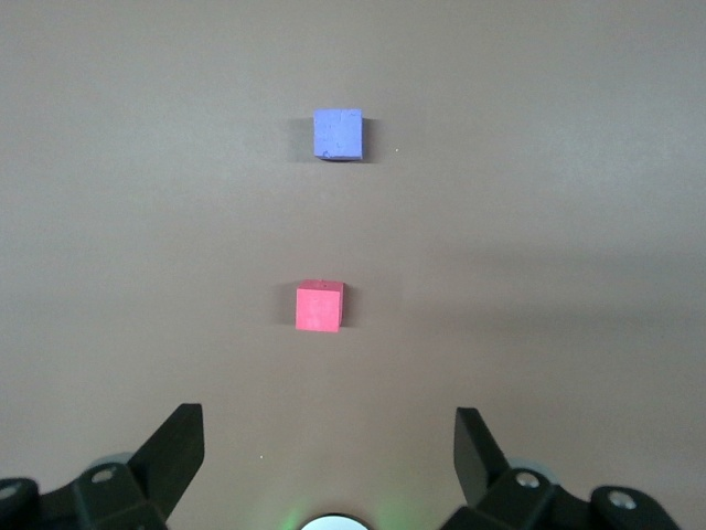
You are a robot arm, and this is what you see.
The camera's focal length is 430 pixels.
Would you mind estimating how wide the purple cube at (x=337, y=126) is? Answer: The purple cube at (x=337, y=126) is approximately 61 mm in width.
